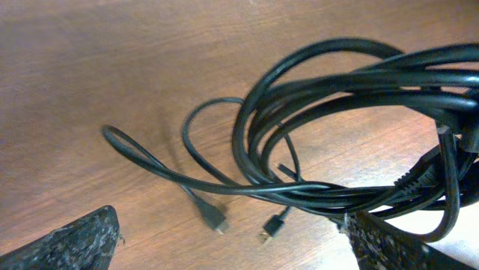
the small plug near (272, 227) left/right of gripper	right
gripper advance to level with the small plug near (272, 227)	15.4 centimetres
